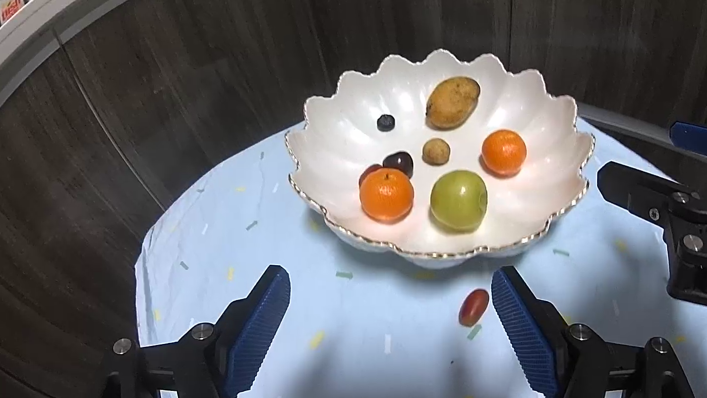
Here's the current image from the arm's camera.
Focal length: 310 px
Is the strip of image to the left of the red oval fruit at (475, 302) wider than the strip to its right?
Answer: yes
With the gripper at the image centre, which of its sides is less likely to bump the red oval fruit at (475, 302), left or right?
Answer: left
